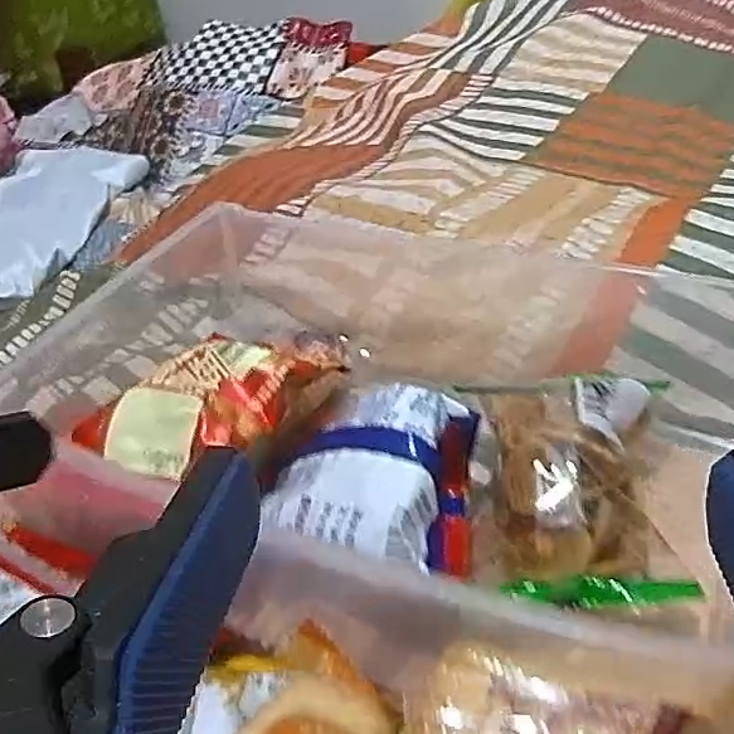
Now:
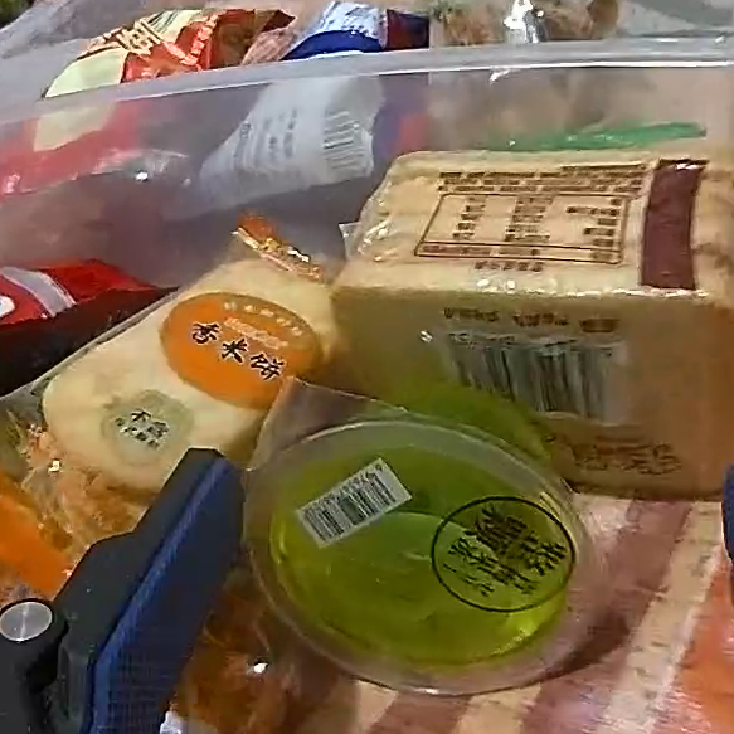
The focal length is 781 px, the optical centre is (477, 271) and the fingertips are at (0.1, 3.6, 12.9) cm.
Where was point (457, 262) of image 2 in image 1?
out of view
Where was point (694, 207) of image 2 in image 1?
out of view
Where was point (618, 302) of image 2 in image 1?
out of view
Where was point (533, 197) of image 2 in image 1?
[560, 717]
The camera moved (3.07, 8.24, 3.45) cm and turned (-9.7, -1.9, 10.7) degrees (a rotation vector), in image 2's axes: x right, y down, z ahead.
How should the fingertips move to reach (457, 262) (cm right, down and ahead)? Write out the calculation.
Same point in image 1: out of view, so can't triangulate
Estimated depth: about 13.1 cm
Right of the camera = (x - centre x) * depth / focal length = (457 - 477) * 13.1 / 781 = -0.3 cm
Down from the camera = (y - centre y) * depth / focal length = (262 - 271) * 13.1 / 781 = -0.2 cm
From the fingertips = (right, down, depth) - fingertips = (-0.3, -0.2, 13.1) - (0.1, 3.6, 12.9) = (-0.4, -3.8, 0.2) cm
Would closing now pinch that exact spot? no
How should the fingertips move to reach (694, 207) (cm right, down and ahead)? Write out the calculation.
Same point in image 1: out of view, so can't triangulate
Estimated depth: about 12.6 cm
Right of the camera = (x - centre x) * depth / focal length = (694 - 477) * 12.6 / 781 = 3.5 cm
Down from the camera = (y - centre y) * depth / focal length = (207 - 271) * 12.6 / 781 = -1.0 cm
From the fingertips = (right, down, depth) - fingertips = (3.5, -1.0, 12.6) - (0.1, 3.6, 12.9) = (3.4, -4.6, -0.3) cm
Would closing now pinch that exact spot? no
